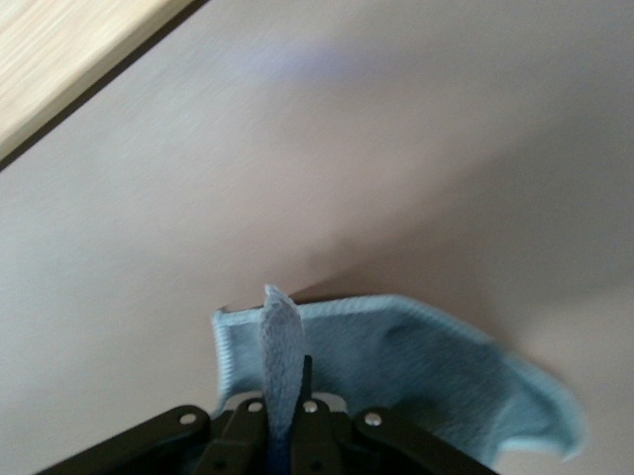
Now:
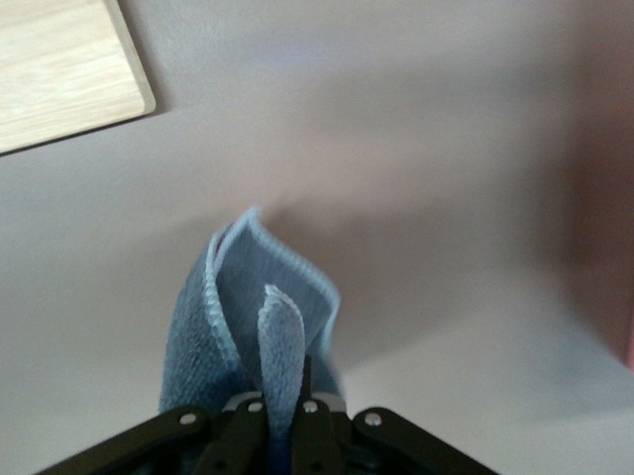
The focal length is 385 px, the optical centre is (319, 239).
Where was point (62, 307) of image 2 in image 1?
[361, 228]
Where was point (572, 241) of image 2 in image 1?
out of view
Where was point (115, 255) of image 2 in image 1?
[445, 102]
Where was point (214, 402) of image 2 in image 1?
moved
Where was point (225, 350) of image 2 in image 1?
moved
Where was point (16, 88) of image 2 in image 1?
out of view
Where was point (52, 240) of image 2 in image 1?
[341, 107]
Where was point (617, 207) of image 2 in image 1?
out of view
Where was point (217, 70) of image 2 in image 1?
out of view
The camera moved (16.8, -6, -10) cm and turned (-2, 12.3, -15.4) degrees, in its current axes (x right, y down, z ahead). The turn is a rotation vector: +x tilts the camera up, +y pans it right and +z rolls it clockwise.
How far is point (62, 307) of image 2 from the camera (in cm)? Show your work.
In image 1: (361, 228)
Lens distortion: small
Corrected for the turn = (361, 228) rotated by (2, -12.3, 15.4) degrees = (282, 215)
Shift in x = 282 - 62 = 220 px
Pixels from centre = 282 - 319 = -37 px
Depth = (focal length * move right - pixels from centre * move ahead) / shift = (385 * 16.8 - (-37) * (-10)) / 220 = (6468 - 370) / 220 = 6098 / 220 = 27.7 cm
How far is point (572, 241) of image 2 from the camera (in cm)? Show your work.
In image 1: out of view, so can't triangulate
Estimated depth ≈ 25.9 cm
